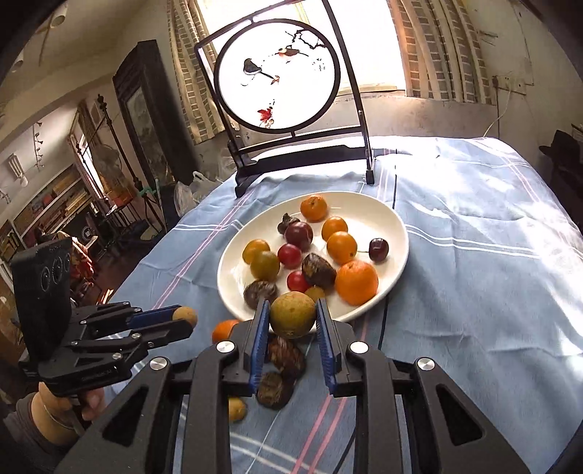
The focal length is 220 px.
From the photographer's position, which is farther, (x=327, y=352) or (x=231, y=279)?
(x=231, y=279)

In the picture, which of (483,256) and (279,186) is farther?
(279,186)

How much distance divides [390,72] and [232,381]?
1.255 metres

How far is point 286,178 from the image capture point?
55.6 cm

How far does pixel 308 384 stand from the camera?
0.602 ft

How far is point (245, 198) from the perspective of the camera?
541 millimetres

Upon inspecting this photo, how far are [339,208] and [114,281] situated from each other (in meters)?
2.891

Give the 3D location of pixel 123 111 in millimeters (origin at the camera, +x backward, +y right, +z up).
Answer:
(-1261, -1484, 1197)

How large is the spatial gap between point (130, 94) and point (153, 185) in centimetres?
87.3

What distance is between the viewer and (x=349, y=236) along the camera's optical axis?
26.7 cm

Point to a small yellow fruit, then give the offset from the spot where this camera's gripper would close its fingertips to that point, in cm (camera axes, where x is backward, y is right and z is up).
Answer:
(237, 408), offset (-3.4, -5.2, -11.0)

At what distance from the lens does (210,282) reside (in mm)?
335

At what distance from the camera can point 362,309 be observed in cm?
19.2

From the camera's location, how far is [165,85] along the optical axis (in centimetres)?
114.4

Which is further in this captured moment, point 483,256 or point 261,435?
point 483,256

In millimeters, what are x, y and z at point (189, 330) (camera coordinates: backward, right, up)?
(-165, -87, -68)

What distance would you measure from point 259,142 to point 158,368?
1.459 m

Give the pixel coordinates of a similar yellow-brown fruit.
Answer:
(292, 315)

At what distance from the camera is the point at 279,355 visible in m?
0.182

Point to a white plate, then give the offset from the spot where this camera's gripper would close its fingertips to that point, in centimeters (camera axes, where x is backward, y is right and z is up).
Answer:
[395, 233], offset (-13.7, 12.9, 5.5)
